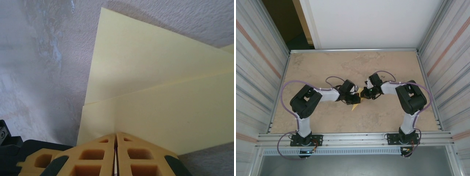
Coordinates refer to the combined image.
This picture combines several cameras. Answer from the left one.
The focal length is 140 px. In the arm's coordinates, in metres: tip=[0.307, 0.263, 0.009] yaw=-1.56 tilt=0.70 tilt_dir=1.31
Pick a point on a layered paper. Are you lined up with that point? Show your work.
Layered paper: at (157, 84)
Spot straight below the gripper: (117, 139)
Gap right in the image ≈ 0.025 m
Gap up in the image ≈ 0.042 m
Image right, in the arm's axes = (cos(yaw), sin(yaw)) = (cos(-1.56), sin(-1.56)) = (0.011, -1.000)
Image up, in the arm's axes = (-sin(yaw), cos(yaw)) = (1.000, 0.011)
Move = gap right · image right + gap up · image up = 0.025 · (0.011, -1.000) + 0.042 · (1.000, 0.011) = (0.042, -0.025) m
New position = tip + move = (0.307, 0.263) + (0.042, -0.025) = (0.349, 0.238) m
Length of the move = √(0.042² + (-0.025)²) = 0.049 m
Lined up (within 0.02 m)? 0.049 ≥ 0.02, so no
